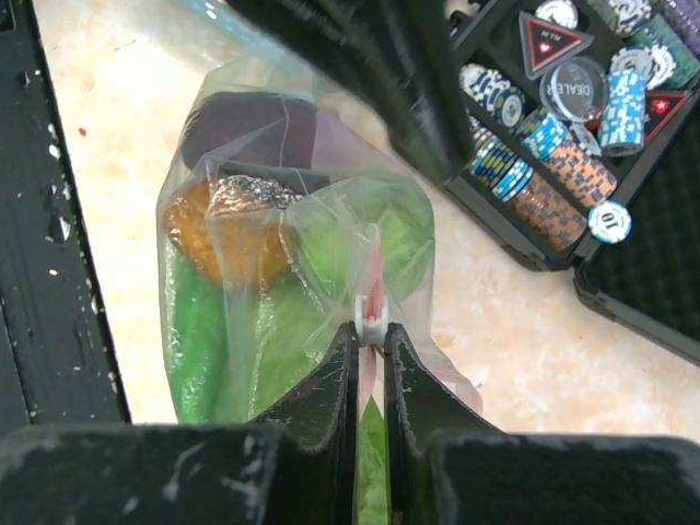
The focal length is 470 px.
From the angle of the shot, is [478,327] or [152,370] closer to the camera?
[152,370]

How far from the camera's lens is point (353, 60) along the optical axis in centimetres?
10.6

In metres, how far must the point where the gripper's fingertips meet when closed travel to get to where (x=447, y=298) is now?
0.31

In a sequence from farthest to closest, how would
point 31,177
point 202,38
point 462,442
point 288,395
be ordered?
point 202,38 → point 31,177 → point 288,395 → point 462,442

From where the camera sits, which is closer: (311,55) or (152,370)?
(311,55)

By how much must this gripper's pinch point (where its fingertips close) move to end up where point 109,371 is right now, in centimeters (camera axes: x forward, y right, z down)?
(24.6, -20.1, 6.6)

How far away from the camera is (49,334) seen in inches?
15.21

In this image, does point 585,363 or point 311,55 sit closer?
point 311,55

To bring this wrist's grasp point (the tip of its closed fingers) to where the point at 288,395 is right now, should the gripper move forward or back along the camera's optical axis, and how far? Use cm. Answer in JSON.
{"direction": "back", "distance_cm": 5.9}

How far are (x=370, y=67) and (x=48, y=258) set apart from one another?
37.7 cm

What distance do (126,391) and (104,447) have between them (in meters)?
0.41

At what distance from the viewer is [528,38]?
0.42 m

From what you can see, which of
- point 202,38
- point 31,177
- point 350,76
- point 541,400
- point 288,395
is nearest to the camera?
point 288,395

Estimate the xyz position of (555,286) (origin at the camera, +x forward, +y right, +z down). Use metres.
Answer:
(0.470, 0.211, 0.024)

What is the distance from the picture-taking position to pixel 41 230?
389 mm

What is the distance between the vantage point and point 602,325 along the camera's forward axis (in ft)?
1.57

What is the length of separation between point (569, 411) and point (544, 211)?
218mm

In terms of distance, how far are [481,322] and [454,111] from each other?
1.238ft

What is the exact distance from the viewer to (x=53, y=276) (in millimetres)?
389

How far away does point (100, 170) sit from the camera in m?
0.40

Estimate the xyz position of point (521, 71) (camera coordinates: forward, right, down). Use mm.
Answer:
(414, 154, -172)

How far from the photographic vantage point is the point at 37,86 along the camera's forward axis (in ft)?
1.29

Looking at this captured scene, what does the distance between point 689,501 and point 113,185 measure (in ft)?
1.44

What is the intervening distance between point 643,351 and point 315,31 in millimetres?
517

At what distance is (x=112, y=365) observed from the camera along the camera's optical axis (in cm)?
39.6

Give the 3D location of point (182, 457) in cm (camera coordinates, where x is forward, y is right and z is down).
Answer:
(3.3, -1.1, 1.3)

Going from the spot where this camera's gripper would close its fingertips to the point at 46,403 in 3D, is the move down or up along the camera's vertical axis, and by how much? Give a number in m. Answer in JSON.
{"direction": "down", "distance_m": 0.088}
